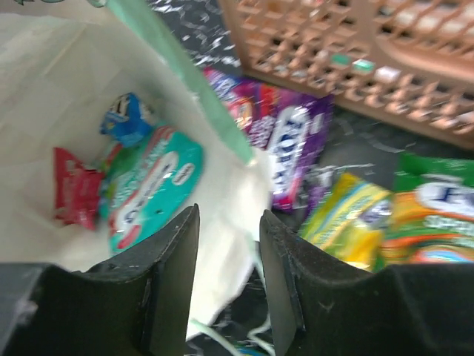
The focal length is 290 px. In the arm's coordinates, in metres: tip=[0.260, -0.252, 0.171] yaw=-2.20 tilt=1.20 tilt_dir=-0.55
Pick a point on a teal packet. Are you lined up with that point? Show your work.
Teal packet: at (152, 176)
Where the gripper would land, going straight down: (260, 247)
Offset right in the image: about -0.091 m
Offset up in the image: about 0.059 m
Image right, in the arm's axes = (cos(yaw), sin(yaw)) = (cos(-2.20), sin(-2.20)) = (-0.589, -0.808)
Image up, in the arm's axes = (-sin(yaw), cos(yaw)) = (0.808, -0.589)
Move = offset right * image right + offset up * image up = -0.091 * (-0.589, -0.808) + 0.059 * (0.808, -0.589) = (0.101, 0.039) m
New position = tip + move = (0.260, -0.252) + (0.101, 0.039) = (0.361, -0.213) m
Length of the move = sqrt(0.101^2 + 0.039^2) = 0.108 m
Lined up (within 0.02 m)? 0.108 >= 0.02, so no
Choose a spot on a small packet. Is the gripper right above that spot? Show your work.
Small packet: at (432, 222)
Where the gripper would land, going straight down: (260, 247)
Offset right in the image: about 0.126 m
Offset up in the image: about 0.007 m
Image right, in the arm's axes = (cos(yaw), sin(yaw)) = (cos(-2.20), sin(-2.20)) = (-0.589, -0.808)
Image up, in the arm's axes = (-sin(yaw), cos(yaw)) = (0.808, -0.589)
Move = offset right * image right + offset up * image up = 0.126 * (-0.589, -0.808) + 0.007 * (0.808, -0.589) = (-0.069, -0.106) m
New position = tip + move = (0.260, -0.252) + (-0.069, -0.106) = (0.191, -0.358) m
Length of the move = sqrt((-0.069)^2 + (-0.106)^2) = 0.126 m
Lined up (within 0.02 m)? 0.126 >= 0.02, so no
